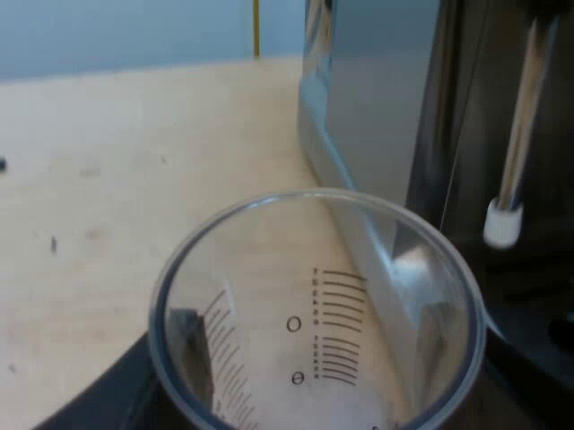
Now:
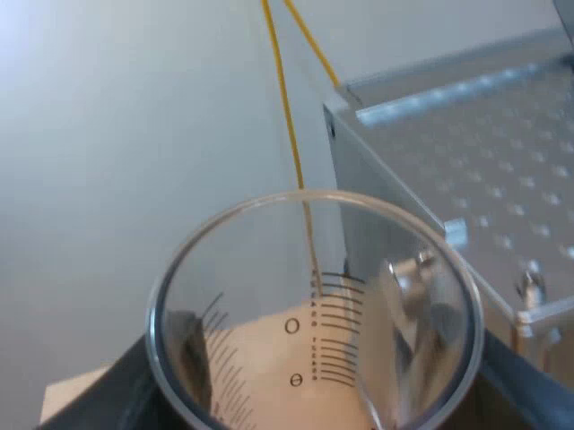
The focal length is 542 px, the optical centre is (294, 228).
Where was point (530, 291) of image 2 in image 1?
out of view
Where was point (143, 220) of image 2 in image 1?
out of view
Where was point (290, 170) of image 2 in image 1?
out of view
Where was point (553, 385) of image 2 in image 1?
on the gripper
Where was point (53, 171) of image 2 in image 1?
out of view
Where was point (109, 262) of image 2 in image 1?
out of view
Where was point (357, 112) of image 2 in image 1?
out of view
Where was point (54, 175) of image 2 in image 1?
out of view
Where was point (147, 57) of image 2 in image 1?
out of view
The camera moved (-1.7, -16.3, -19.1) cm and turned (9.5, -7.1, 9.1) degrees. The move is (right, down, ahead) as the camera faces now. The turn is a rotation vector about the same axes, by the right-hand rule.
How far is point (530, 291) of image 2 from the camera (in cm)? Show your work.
In image 1: out of view, so can't triangulate
Depth by eye ≈ 20.7 cm
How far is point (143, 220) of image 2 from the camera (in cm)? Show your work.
In image 1: out of view, so can't triangulate
Depth by eye ≈ 107.1 cm
